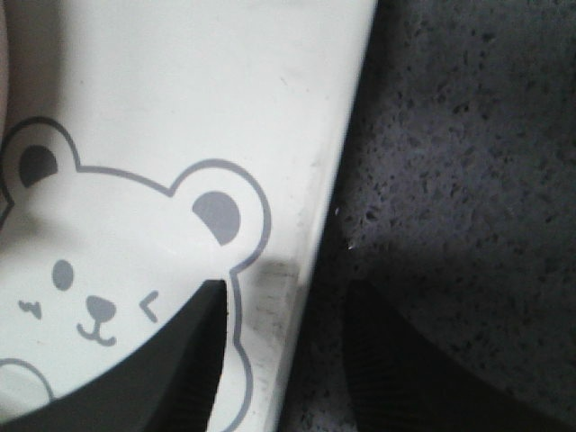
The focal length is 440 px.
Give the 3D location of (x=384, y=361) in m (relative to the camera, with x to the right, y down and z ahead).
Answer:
(0.018, 0.030, 0.083)

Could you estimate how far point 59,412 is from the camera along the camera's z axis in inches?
2.39

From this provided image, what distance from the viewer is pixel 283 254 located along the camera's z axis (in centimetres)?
12.8

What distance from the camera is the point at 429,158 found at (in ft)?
0.381

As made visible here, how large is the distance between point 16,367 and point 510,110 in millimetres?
179

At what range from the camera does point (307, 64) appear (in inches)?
4.82

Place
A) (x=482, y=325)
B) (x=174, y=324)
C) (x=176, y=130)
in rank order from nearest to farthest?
(x=174, y=324) < (x=482, y=325) < (x=176, y=130)

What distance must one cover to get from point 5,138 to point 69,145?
27 mm

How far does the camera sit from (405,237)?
119 millimetres

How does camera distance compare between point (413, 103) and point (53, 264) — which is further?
point (53, 264)

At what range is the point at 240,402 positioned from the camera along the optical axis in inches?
5.28

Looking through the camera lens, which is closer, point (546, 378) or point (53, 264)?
point (546, 378)

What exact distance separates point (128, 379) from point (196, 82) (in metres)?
0.089

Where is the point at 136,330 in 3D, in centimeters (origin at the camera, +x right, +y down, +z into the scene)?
(-4.9, 4.2, 14.4)

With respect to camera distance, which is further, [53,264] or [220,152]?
[53,264]

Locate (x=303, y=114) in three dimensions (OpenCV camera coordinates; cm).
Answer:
(0.4, -2.4, 12.4)

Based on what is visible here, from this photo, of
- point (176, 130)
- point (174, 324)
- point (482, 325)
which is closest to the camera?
point (174, 324)

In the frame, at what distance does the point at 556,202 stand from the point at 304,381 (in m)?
0.083

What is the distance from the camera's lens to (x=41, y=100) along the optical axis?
0.151m

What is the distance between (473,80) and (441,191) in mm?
29

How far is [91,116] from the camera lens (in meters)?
0.146

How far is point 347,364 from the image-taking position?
11.5 cm

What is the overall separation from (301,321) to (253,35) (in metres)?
0.084
